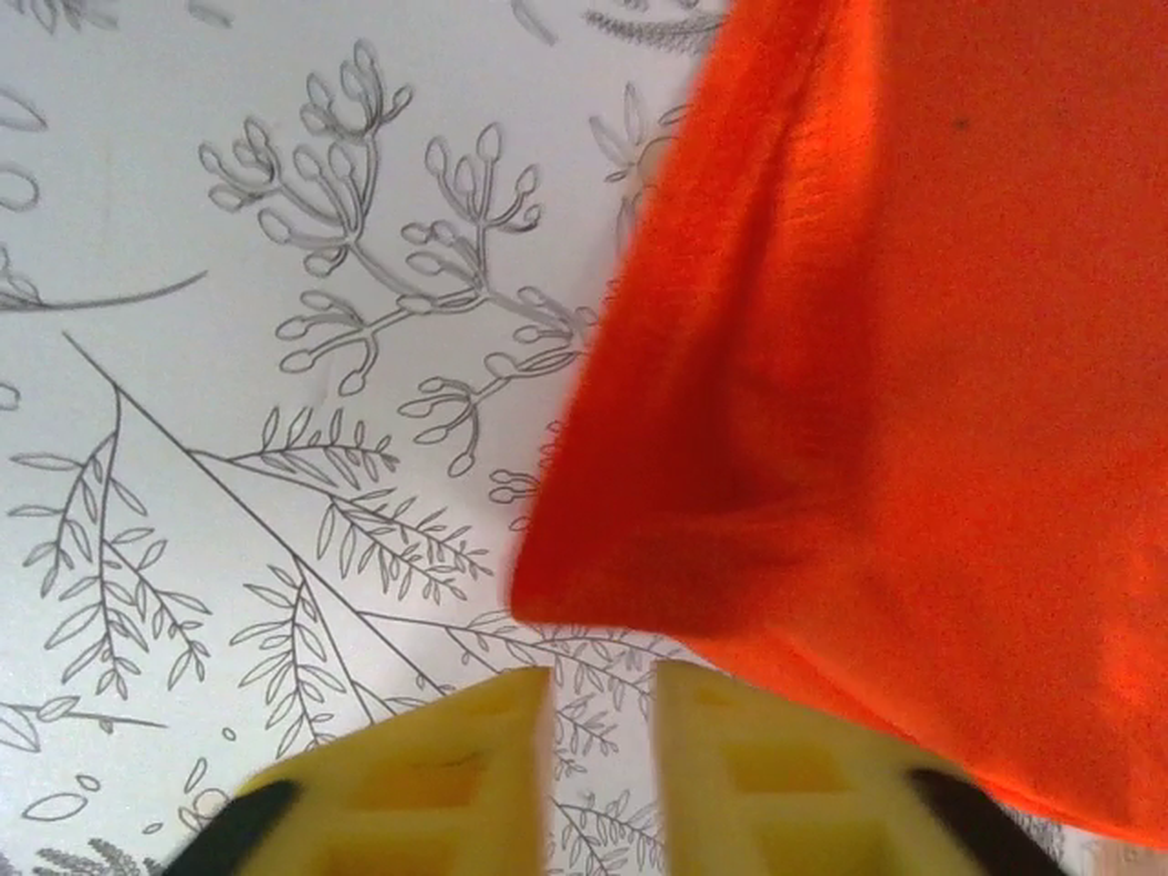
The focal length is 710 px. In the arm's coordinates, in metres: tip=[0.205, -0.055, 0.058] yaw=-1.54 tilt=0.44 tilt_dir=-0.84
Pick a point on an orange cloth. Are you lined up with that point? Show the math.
Orange cloth: at (862, 460)
Where the gripper would land: (519, 578)
Error right in the image ≈ 0.077 m
Error up in the image ≈ 0.018 m
Image right, in the arm's axes = (cos(yaw), sin(yaw)) = (cos(-1.54), sin(-1.54)) = (0.031, -1.000)
Image up, in the arm's axes = (-sin(yaw), cos(yaw)) = (1.000, 0.031)
Move = error right * image right + error up * image up = 0.077 * (0.031, -1.000) + 0.018 * (1.000, 0.031) = (0.020, -0.076) m
Target = tip + move = (0.205, -0.055) + (0.020, -0.076) = (0.225, -0.131) m
Length of the move = sqrt(0.020^2 + (-0.076)^2) = 0.079 m
Lined up (within 0.02 m)? 0.079 >= 0.02, so no
